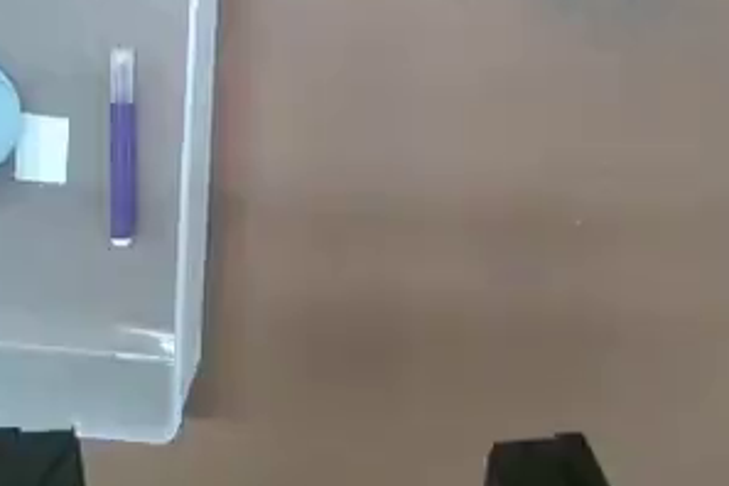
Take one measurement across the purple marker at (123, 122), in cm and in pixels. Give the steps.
Physical span ≈ 13.2 cm
Opposite edges: (123, 50), (123, 244)
Span in the image = 244 − 50 = 194 px
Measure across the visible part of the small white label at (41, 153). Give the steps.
Physical span ≈ 4.6 cm
Opposite edges: (41, 116), (41, 182)
Span in the image = 182 − 116 = 66 px
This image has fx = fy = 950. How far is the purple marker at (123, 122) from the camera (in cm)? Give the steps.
Depth = focal length × physical span ÷ span in the image = 950 × 13.2 ÷ 194 = 64.6 cm
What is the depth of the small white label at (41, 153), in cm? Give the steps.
Depth = focal length × physical span ÷ span in the image = 950 × 4.6 ÷ 66 = 66.2 cm
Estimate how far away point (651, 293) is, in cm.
64.6
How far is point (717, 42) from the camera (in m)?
0.622
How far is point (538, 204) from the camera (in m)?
0.641
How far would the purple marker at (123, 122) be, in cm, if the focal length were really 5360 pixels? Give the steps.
Depth = focal length × physical span ÷ span in the image = 5360 × 13.2 ÷ 194 = 364.7 cm
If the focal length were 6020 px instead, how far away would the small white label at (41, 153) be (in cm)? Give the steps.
Depth = focal length × physical span ÷ span in the image = 6020 × 4.6 ÷ 66 = 419.6 cm
